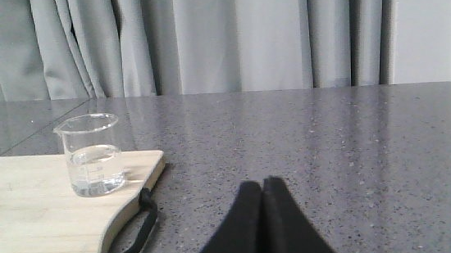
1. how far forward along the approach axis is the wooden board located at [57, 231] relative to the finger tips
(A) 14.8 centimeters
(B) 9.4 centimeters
A
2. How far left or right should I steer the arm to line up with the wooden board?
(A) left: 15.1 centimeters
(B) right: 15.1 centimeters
A
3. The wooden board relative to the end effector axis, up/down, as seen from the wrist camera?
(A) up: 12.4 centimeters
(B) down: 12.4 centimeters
B
